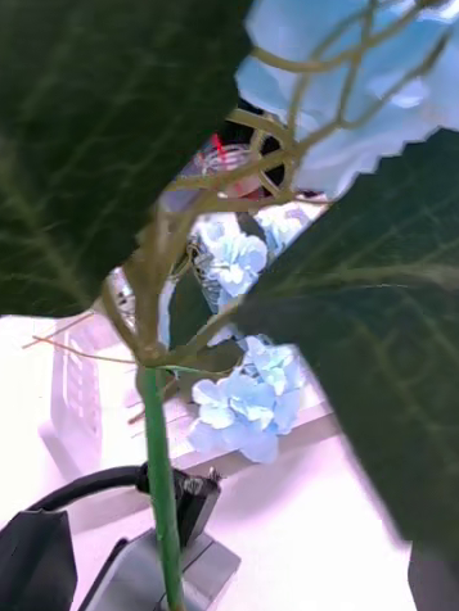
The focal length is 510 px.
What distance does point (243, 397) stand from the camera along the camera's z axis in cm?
47.3

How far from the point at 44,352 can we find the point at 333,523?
348 millimetres

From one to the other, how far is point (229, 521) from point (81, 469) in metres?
0.155

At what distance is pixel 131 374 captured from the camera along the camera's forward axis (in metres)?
0.665

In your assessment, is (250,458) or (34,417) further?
(34,417)

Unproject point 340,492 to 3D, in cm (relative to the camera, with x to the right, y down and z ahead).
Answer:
(10.4, 17.6, 48.6)

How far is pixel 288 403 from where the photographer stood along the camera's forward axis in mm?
495

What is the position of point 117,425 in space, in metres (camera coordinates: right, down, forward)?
(-0.132, 0.141, 0.604)

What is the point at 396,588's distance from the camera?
41.4 cm

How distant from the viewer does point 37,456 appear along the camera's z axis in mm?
614

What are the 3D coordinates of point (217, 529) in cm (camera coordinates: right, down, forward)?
(-1.1, 21.2, 48.9)

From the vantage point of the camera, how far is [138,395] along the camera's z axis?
2.074ft

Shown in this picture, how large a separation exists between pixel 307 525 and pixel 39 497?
0.298 m

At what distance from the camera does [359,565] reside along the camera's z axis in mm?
434

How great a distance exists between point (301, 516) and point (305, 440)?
0.082 m

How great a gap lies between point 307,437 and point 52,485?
0.950 ft

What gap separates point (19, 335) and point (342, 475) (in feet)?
1.838

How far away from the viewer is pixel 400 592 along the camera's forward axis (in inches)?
16.20

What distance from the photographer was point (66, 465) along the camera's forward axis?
1.642ft
